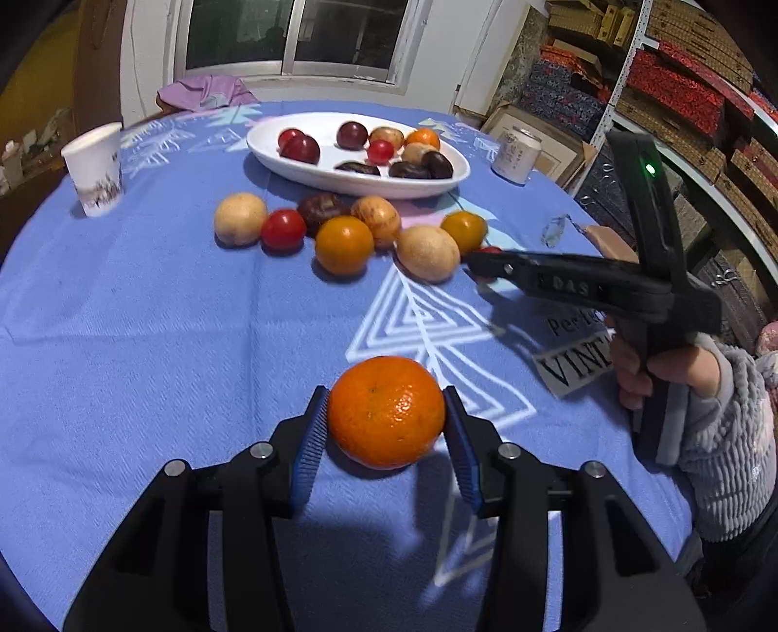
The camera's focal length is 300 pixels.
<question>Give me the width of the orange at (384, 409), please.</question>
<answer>42 mm.</answer>
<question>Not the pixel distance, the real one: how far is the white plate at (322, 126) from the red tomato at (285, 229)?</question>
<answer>271 mm.</answer>
